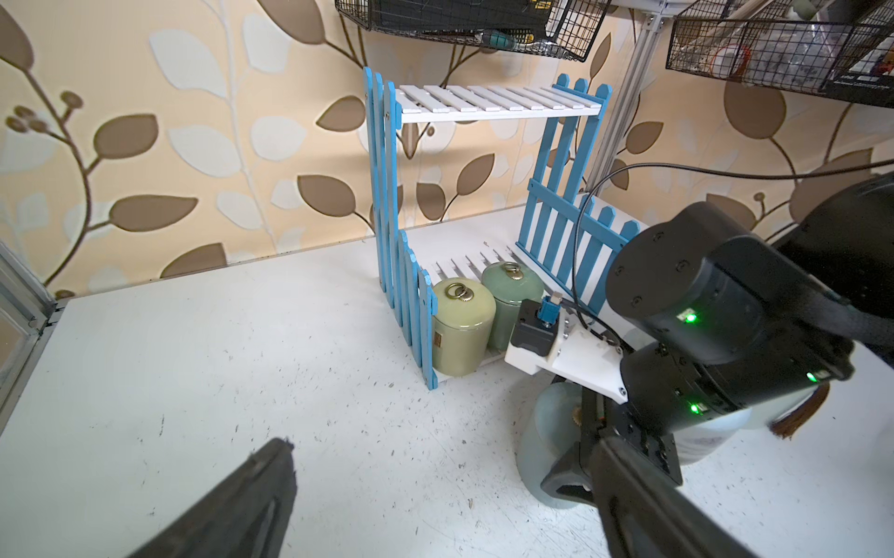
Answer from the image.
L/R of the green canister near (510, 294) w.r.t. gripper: right
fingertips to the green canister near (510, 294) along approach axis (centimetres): 26
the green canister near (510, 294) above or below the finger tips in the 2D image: above
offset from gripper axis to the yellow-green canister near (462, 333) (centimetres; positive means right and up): [2, -11]
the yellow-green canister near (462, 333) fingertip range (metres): 0.24
